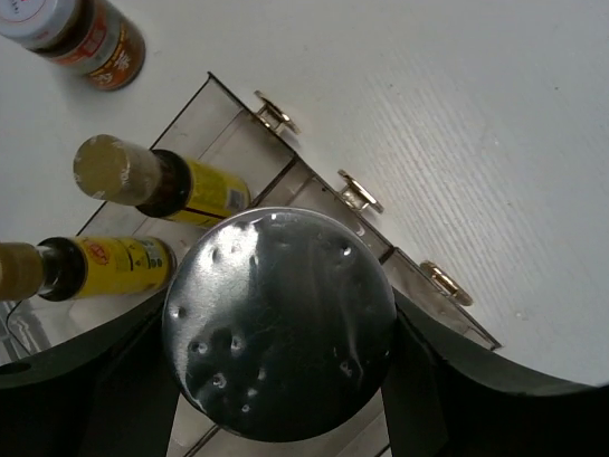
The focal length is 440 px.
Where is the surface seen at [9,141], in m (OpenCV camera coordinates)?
(-0.257, -0.076, 0.378)

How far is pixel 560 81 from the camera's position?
0.979 ft

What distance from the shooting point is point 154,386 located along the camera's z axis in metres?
0.106

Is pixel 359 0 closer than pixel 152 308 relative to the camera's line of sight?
No

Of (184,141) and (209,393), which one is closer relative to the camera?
(209,393)

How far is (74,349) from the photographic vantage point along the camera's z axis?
0.086 m

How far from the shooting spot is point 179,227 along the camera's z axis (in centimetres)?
34.4

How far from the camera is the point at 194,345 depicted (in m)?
0.101

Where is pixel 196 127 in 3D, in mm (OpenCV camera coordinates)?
(-85, -79, 346)

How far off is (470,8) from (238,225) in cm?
29.0

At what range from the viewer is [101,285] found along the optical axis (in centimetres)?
25.7

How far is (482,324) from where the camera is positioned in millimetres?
300

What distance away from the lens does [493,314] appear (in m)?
0.299

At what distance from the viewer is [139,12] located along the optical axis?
0.360m

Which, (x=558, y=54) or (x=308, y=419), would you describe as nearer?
(x=308, y=419)

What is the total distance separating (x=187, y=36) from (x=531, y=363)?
35.3 centimetres

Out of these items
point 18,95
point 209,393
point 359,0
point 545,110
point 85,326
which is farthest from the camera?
point 18,95

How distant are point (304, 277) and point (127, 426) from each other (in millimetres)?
50

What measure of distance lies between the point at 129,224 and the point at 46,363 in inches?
11.50

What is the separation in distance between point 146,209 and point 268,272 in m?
0.144

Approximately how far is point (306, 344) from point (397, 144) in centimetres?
24.0

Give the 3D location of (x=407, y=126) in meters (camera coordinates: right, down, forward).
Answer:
(0.074, -0.073, 0.316)

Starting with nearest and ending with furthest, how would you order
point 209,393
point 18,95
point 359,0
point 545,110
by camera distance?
1. point 209,393
2. point 545,110
3. point 359,0
4. point 18,95
